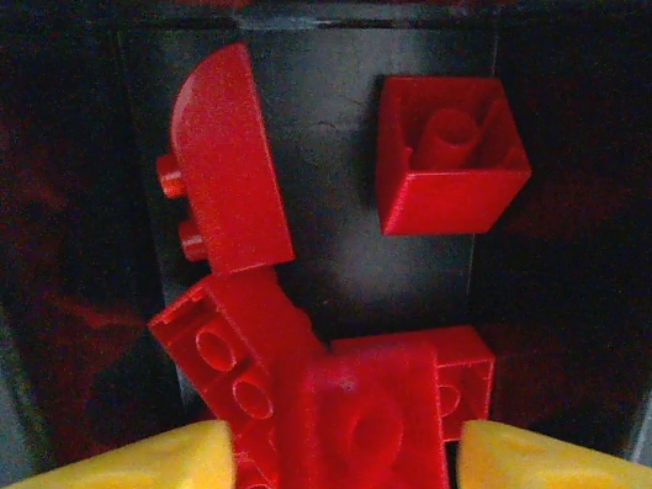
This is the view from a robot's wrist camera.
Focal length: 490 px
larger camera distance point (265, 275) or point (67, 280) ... point (265, 275)
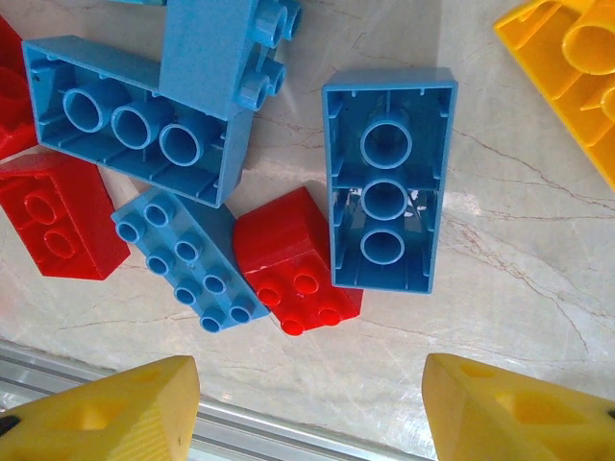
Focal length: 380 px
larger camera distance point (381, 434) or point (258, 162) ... point (381, 434)
